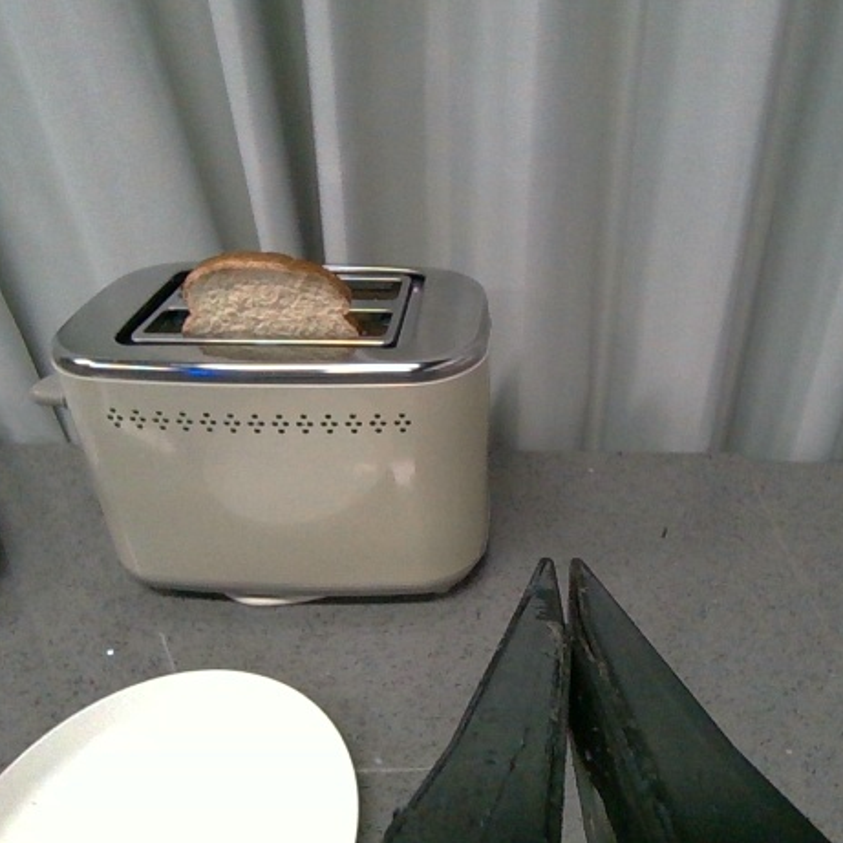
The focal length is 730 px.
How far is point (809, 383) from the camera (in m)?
0.615
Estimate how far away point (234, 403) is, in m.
0.392
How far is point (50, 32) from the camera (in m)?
0.470
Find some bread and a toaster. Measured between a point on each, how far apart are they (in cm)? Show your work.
Bread: pixel (244, 295), depth ≈ 39.8 cm
Toaster: pixel (267, 470), depth ≈ 41.5 cm
Difference in the image plane ≈ 9.8 cm
Depth difference = 41.5 - 39.8 = 1.7 cm
Straight-line distance = √(difference in the image plane² + depth difference²) = √(9.8² + 1.7²) = 9.9 cm
